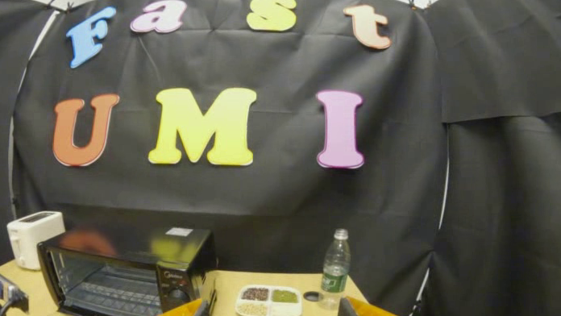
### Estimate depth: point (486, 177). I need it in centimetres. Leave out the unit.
61.2

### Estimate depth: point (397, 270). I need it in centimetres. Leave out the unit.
77.6

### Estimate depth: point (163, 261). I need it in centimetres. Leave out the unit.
35.0

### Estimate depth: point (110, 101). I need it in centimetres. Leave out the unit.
77.0

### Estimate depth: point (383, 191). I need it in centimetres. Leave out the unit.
80.6

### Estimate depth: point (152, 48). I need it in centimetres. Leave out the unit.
81.7

